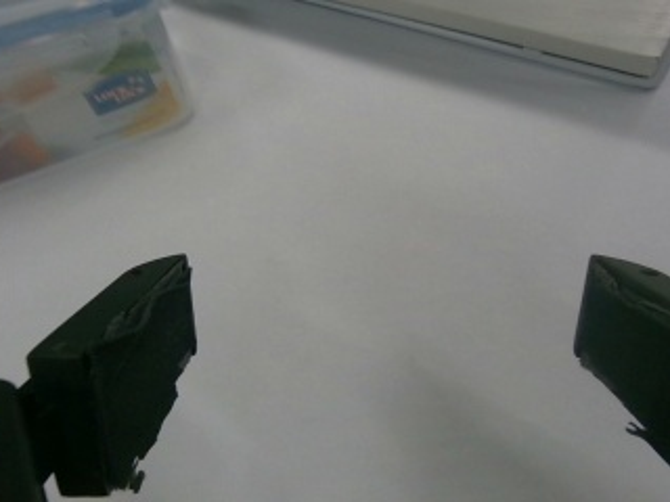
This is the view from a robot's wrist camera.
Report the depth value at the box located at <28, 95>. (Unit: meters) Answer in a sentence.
The distance between the lens and the box located at <28, 95> is 0.203m.

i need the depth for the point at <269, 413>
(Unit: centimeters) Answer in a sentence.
From the lens, the point at <269, 413> is about 14.4cm away.

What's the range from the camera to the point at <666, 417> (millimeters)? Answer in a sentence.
The depth of the point at <666, 417> is 69mm.

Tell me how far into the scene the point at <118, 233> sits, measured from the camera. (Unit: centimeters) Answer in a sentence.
From where the picture was taken, the point at <118, 233> is about 19.9cm away.

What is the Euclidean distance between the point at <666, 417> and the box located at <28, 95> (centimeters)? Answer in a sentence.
Taking depth into account, the point at <666, 417> and the box located at <28, 95> are 25.0cm apart.

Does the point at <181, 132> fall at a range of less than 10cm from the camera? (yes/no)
no

